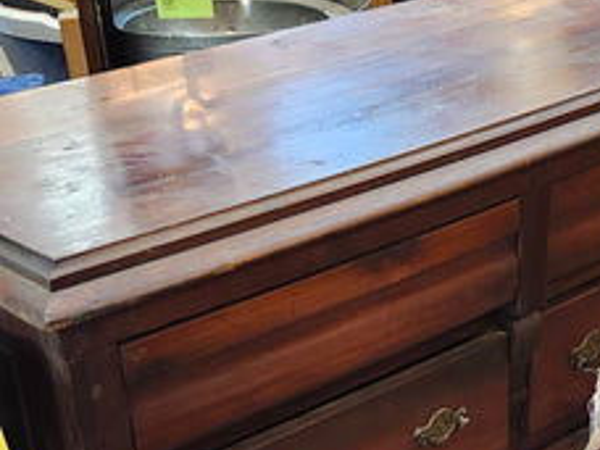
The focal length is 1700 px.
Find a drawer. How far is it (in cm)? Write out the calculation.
Location: (311, 335)
Edge pixels: (132, 414), (511, 246)
Size in the image = sqrt((511 - 132)^2 + (414 - 246)^2) = 415 px
Physical size: about 47.9 cm
Distance from the camera = focal length * physical size / size in the image = 1700 * 47.9 / 415 = 196.2 cm
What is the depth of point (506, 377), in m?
2.206
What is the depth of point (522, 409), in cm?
225.3
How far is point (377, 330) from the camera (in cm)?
202.5
